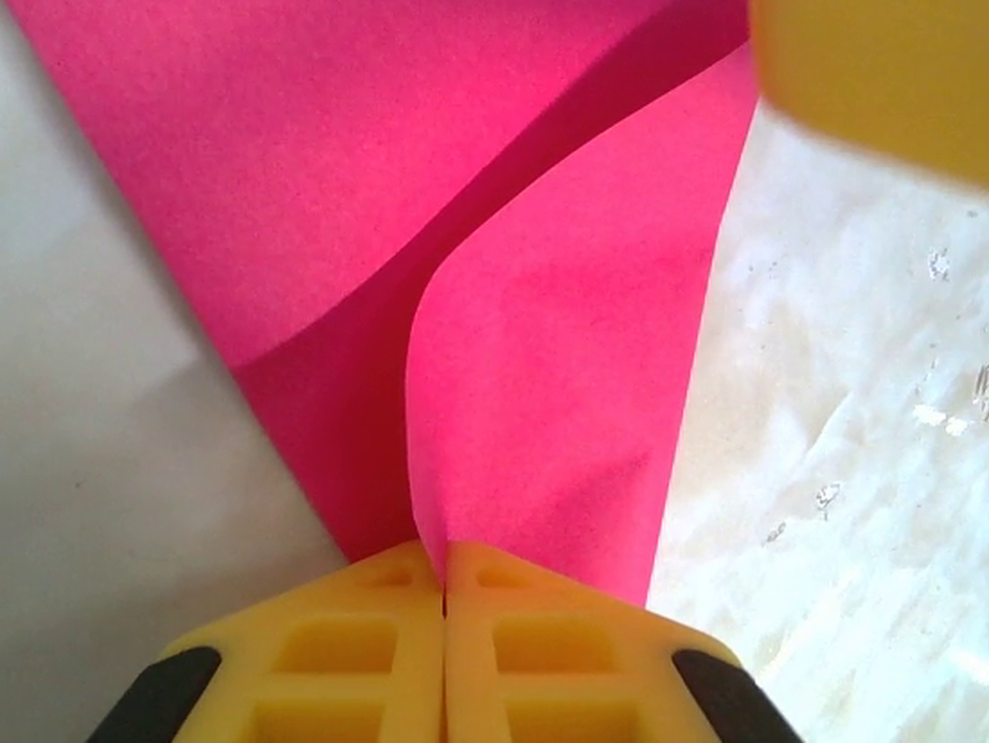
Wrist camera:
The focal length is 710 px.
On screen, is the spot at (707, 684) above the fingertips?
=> no
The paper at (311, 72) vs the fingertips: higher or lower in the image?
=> higher
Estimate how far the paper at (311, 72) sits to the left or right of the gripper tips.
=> 0.015 meters to the left
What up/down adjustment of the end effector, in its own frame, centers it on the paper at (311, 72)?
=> 0.062 meters up
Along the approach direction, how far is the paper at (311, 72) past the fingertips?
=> 0.013 meters
